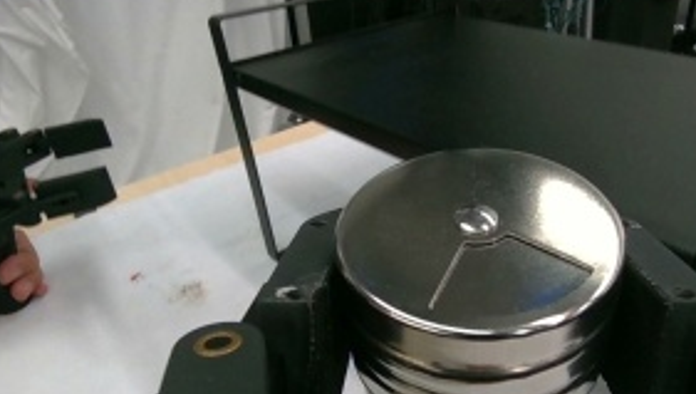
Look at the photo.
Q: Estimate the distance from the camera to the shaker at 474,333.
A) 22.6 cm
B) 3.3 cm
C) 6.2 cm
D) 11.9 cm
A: C
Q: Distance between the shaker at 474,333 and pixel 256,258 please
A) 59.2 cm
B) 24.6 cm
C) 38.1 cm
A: C
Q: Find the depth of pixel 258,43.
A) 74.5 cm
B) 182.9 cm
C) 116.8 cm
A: B
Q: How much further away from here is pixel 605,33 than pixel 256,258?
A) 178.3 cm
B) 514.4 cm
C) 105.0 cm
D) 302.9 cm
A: A
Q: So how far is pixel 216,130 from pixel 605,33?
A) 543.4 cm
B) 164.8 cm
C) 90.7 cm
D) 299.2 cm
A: B
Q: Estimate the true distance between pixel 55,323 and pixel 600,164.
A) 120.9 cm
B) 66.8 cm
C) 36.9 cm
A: C
